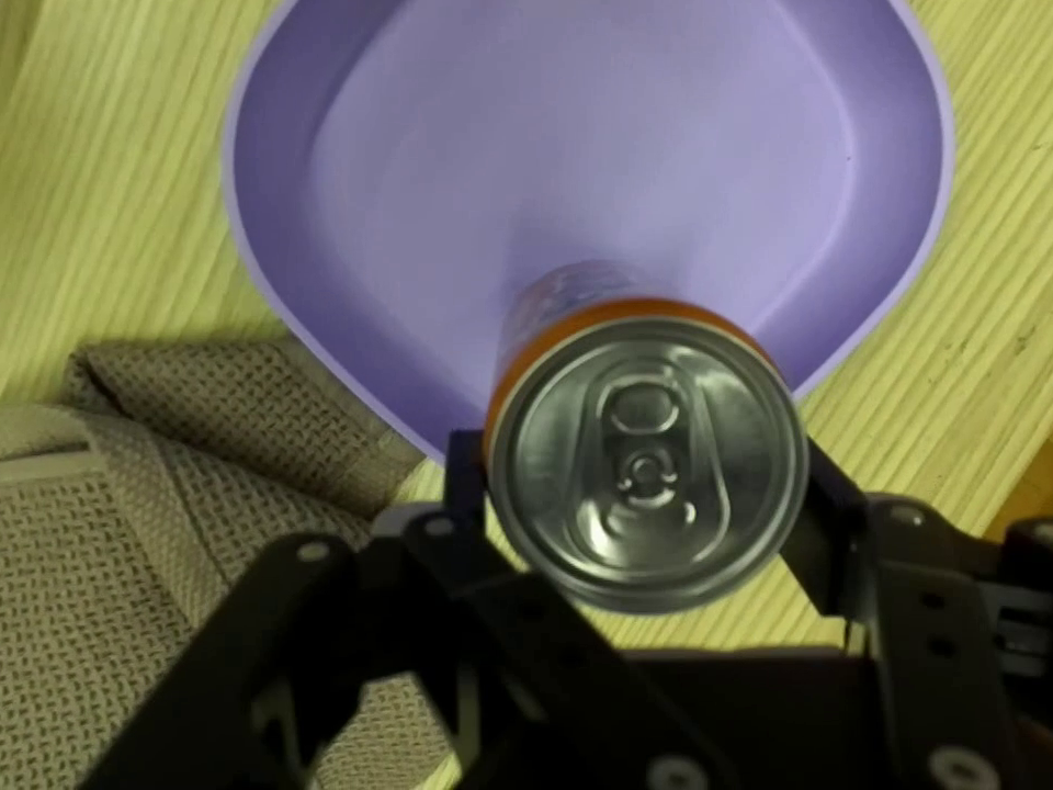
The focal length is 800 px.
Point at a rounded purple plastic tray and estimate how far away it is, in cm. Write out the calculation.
Location: (473, 144)
Endpoints: (235, 229), (937, 229)
Span in the image = 937 - 235 = 702 px
Actual span: about 20.5 cm
Distance from the camera = focal length * actual span / span in the image = 800 * 20.5 / 702 = 23.4 cm
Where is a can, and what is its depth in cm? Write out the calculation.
Location: (643, 424)
Endpoints: (487, 412), (806, 472)
Span in the image = sqrt((806 - 487)^2 + (472 - 412)^2) = 325 px
Actual span: about 5.7 cm
Distance from the camera = focal length * actual span / span in the image = 800 * 5.7 / 325 = 14.0 cm
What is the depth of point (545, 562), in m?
0.148
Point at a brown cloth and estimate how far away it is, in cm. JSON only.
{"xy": [44, 535], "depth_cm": 25.4}
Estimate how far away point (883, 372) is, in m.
0.277
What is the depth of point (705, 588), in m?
0.145
